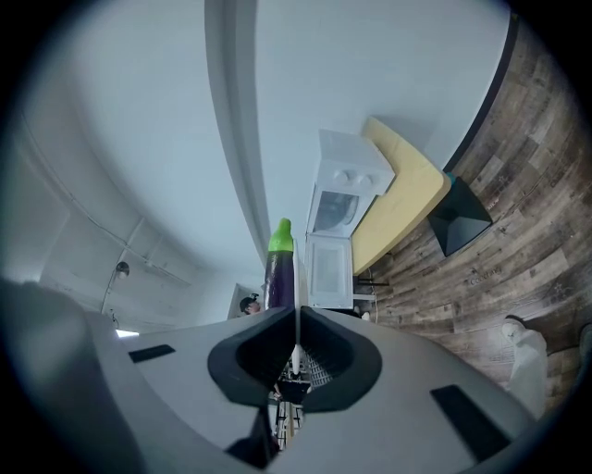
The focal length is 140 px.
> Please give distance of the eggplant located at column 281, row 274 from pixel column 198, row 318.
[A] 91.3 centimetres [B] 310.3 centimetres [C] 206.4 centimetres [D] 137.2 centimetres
[B]
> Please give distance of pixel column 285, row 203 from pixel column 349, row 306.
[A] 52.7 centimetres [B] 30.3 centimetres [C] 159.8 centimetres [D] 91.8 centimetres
[D]
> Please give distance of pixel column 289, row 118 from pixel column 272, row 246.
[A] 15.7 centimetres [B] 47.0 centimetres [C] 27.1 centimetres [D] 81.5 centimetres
[D]
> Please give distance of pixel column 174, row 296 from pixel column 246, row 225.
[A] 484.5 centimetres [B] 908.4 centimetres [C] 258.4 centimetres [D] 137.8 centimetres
[C]
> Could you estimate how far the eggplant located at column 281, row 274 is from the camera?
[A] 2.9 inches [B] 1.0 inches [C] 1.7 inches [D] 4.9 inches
[D]
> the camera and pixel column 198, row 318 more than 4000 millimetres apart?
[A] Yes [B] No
[B]
